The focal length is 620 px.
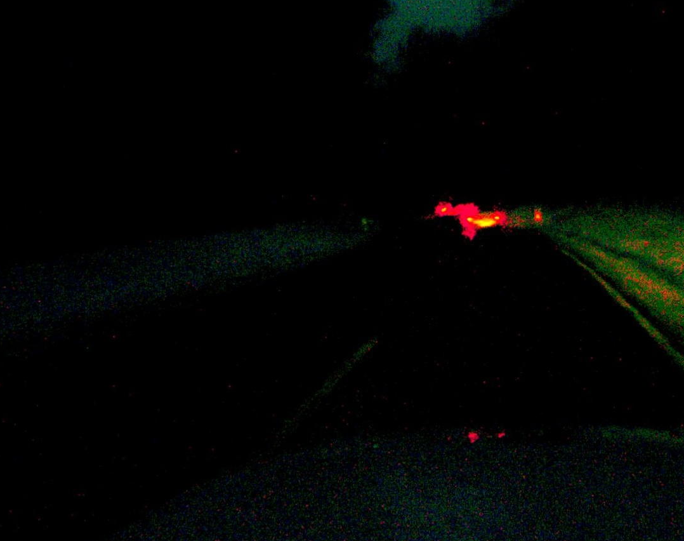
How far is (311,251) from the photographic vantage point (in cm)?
1861

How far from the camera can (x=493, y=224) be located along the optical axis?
26.5m

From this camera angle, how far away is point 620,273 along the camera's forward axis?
10.8m

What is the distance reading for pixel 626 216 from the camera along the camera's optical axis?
20513 mm

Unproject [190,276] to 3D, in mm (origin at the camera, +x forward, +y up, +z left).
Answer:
(12283, -64, 2590)

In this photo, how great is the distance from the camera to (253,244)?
18368 millimetres

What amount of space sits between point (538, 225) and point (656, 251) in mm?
17031

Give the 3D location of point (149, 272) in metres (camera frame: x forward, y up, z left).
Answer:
(12.87, 0.02, 3.39)

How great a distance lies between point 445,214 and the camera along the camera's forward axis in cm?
4461

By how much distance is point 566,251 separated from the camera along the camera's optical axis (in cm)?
1553

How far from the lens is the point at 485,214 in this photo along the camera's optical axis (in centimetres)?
2669

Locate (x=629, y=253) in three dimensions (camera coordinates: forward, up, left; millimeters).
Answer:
(13401, 271, -6543)

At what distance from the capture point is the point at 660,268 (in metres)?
10.9
